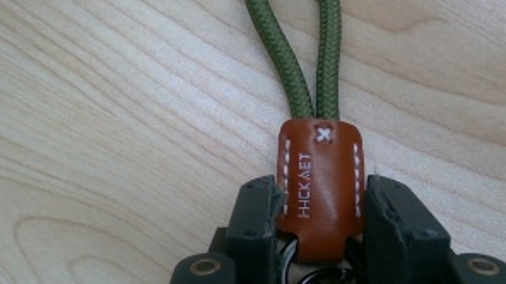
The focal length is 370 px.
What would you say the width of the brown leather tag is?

1.9 centimeters.

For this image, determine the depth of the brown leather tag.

8.9 centimeters.

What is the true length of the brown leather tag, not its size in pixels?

3.4 centimeters.

